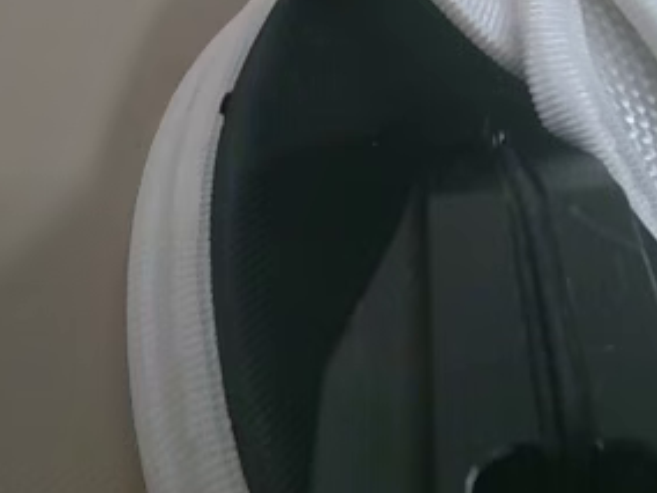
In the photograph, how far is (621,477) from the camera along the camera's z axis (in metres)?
0.057

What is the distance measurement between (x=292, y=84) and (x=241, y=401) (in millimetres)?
32

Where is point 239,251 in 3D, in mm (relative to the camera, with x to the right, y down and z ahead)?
(-8, 0, 89)

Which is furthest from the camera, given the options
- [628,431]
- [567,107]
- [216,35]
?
[216,35]

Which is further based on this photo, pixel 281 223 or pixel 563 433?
pixel 281 223

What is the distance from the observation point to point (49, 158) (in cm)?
10.5

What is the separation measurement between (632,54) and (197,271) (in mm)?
48

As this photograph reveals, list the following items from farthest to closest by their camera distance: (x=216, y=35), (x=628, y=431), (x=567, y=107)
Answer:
(x=216, y=35) → (x=567, y=107) → (x=628, y=431)

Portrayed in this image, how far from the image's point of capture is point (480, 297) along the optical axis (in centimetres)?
6.2

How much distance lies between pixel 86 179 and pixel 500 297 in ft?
0.192

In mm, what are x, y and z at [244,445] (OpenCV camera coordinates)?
(-7, 18, 86)

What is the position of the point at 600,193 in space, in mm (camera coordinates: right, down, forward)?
(22, -4, 73)

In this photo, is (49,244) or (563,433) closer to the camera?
(563,433)

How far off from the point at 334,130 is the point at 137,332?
0.028 metres

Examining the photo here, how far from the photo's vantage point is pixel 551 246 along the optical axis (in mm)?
66

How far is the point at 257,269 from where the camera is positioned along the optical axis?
0.089 metres

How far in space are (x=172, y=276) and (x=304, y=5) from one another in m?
0.032

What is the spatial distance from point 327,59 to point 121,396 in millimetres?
40

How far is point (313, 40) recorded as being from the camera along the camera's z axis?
9.6cm

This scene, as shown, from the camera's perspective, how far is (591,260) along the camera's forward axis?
0.066 m

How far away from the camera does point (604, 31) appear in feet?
0.272

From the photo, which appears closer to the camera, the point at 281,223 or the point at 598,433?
the point at 598,433

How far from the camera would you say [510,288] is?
0.063 m
